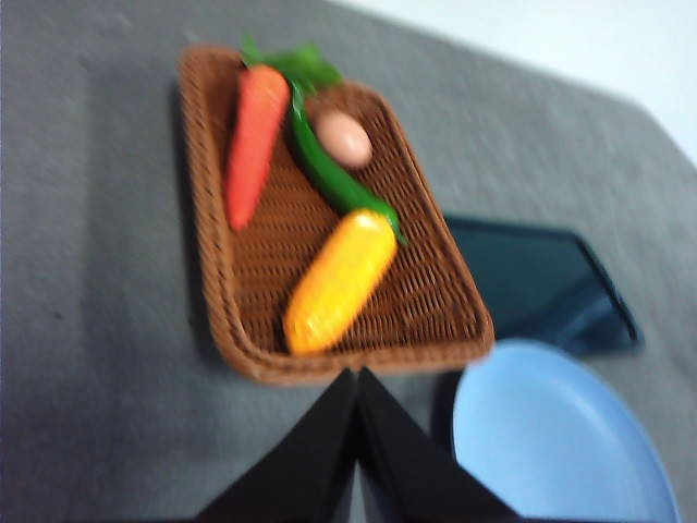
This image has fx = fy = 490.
How much extra depth does the pinkish egg near (344,138) have over the red-orange carrot near (253,141), in cm? Leave out the unit.
6.4
Where along the depth axis is the long green vegetable near (327,180), counting from the camera, in cm? Leave out the unit.
42.3
What's the depth to the corn near (340,280), in cm? Leave out the unit.
33.2
Which of the spot at pixel (131,124) and the spot at pixel (75,189) is the camera farther from?
spot at pixel (131,124)
Give me the direct distance from the brown wicker basket near (427,296) to the corn near (340,280). Use cm. Leave out the unit.
8.6
